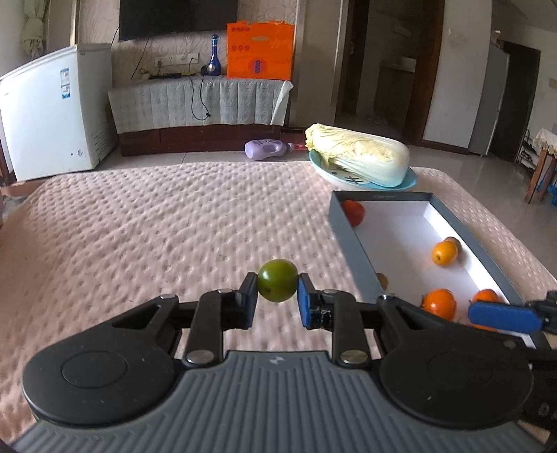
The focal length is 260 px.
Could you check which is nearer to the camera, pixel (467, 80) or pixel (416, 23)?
pixel (467, 80)
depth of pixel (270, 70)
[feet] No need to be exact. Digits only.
5
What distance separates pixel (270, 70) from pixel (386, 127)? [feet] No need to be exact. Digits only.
6
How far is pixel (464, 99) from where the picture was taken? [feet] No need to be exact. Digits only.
7
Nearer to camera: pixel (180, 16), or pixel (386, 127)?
pixel (180, 16)
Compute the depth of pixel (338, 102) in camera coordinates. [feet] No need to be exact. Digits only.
7
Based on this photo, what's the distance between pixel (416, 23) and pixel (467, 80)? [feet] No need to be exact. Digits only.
4
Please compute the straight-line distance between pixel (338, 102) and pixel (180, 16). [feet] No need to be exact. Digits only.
5
